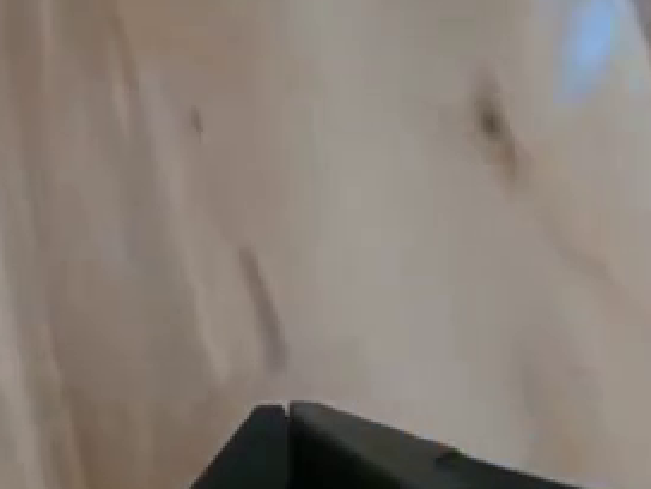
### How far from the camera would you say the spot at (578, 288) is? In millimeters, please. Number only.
196

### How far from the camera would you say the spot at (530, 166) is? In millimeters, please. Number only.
201

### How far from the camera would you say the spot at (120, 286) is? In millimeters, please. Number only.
164

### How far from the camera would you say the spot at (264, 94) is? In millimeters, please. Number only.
185

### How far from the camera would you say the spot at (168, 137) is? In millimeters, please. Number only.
176

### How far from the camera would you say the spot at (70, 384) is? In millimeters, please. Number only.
156

